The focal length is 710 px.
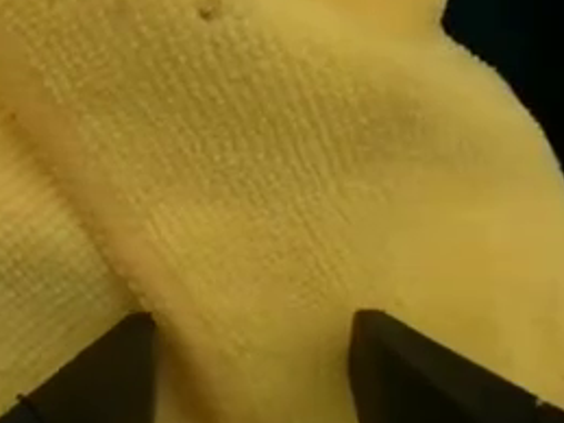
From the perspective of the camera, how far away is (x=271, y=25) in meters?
0.097

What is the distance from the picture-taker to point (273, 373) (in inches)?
4.07

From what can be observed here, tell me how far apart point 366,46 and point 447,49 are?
0.023 metres

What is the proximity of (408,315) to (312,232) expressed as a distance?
0.067 feet

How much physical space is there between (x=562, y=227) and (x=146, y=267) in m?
0.071

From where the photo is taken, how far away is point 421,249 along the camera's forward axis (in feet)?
0.368

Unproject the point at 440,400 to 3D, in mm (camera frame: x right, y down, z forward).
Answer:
(17, 20, 79)

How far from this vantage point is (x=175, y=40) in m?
0.093

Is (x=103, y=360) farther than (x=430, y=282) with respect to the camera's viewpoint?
No

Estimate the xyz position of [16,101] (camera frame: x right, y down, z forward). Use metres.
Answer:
(-0.037, -0.015, 0.093)

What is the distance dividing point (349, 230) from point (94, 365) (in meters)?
0.043

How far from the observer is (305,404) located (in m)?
0.106

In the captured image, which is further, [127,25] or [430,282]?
[430,282]

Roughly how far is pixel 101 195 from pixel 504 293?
6.5 centimetres

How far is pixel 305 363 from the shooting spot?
0.347 feet

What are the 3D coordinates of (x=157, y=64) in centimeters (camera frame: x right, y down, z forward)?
(-1.7, -2.0, 9.3)

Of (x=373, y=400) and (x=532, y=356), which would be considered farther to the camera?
(x=532, y=356)

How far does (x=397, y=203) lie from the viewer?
110 millimetres

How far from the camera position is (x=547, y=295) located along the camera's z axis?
0.393 feet

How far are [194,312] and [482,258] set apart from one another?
47 mm

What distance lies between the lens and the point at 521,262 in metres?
0.119
